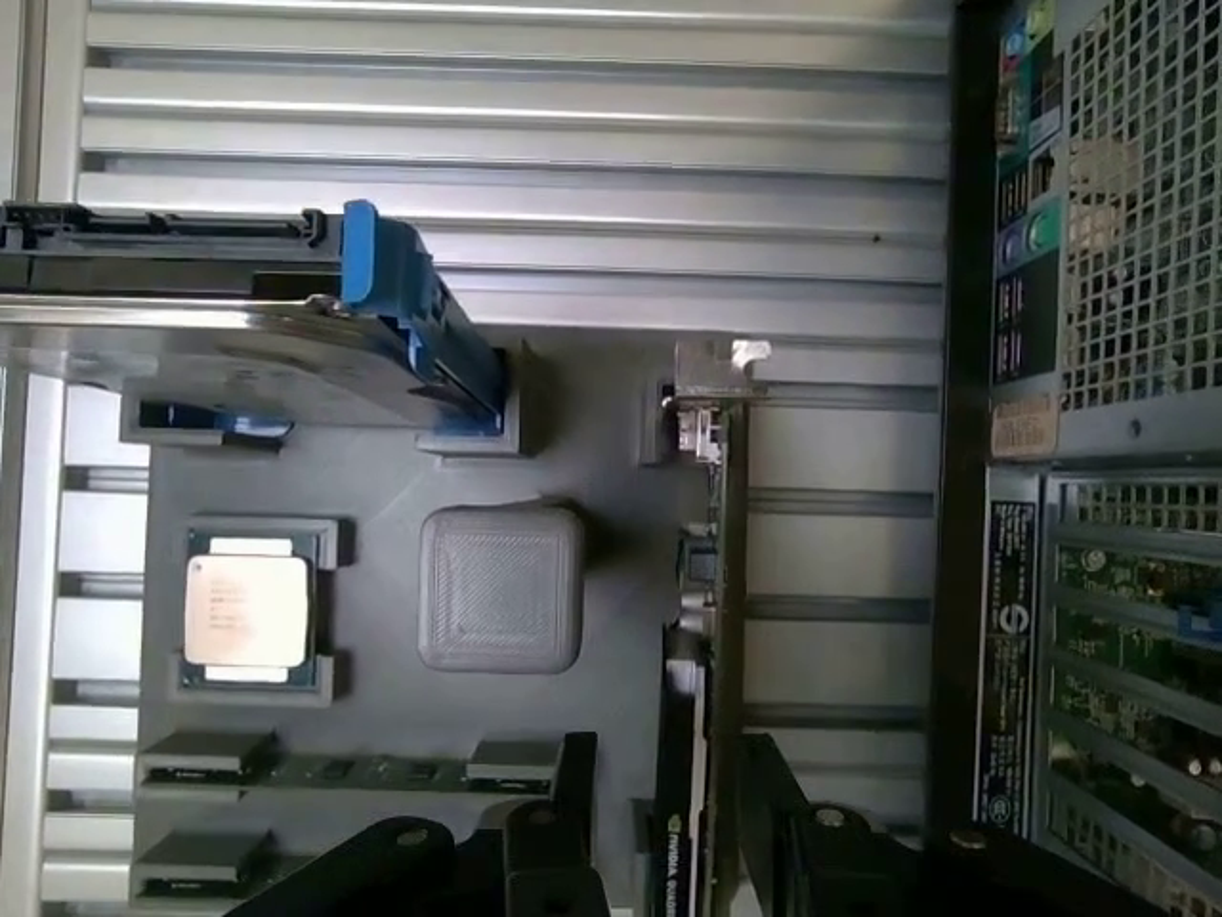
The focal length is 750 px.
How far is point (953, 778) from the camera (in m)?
0.26
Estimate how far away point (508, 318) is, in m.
0.28
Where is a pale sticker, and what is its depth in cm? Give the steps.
Location: (1024, 425)
Edge pixels: (1024, 398), (1024, 457)
Apparent size = 457 − 398 = 59 px
Actual size ≈ 1.9 cm
Distance = focal length × actual size ÷ apparent size = 750 × 1.9 ÷ 59 = 24.2 cm
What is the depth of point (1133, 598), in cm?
21.3
